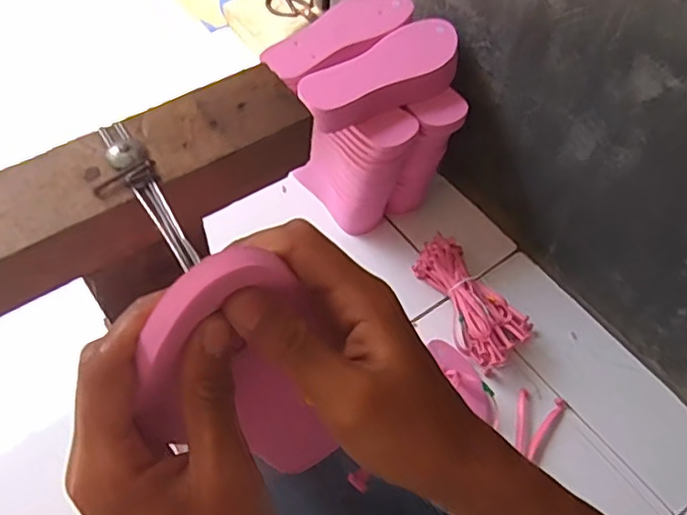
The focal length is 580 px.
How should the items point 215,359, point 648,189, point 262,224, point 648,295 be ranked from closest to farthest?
point 215,359
point 648,189
point 648,295
point 262,224

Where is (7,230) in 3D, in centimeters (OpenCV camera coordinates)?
(-15.8, -1.3, 26.7)

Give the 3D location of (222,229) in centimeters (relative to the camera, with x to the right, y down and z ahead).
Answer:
(-20.4, -4.8, 96.9)

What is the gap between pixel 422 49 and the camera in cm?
80.1

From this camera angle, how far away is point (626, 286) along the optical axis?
797 mm

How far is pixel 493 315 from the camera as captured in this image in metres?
0.819

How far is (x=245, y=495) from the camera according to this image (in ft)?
0.717

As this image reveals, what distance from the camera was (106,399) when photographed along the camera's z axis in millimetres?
198

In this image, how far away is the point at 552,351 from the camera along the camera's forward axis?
859mm

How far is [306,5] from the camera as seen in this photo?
1.164m

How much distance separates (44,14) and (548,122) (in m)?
1.440

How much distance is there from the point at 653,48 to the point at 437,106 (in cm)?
26.6

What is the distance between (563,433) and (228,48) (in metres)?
1.002

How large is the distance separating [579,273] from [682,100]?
12.11 inches

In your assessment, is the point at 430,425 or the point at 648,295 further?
the point at 648,295

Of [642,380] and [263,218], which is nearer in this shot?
[642,380]

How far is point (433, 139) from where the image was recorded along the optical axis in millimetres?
802

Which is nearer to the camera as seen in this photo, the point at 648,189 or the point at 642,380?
the point at 648,189

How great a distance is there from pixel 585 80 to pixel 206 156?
1.847 feet

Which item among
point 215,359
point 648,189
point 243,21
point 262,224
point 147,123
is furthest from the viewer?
point 243,21

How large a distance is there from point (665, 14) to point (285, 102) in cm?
46.9

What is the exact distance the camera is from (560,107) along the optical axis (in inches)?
29.49

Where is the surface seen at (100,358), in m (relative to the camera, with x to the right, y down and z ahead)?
(-0.084, 0.035, 0.199)
